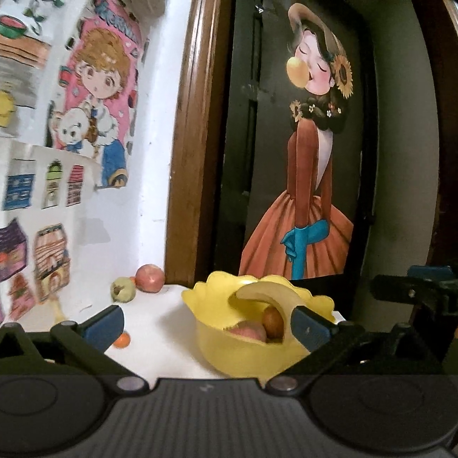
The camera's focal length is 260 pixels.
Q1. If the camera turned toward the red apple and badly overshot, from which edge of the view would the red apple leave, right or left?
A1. right

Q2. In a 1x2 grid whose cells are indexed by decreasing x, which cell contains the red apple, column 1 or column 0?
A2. column 1

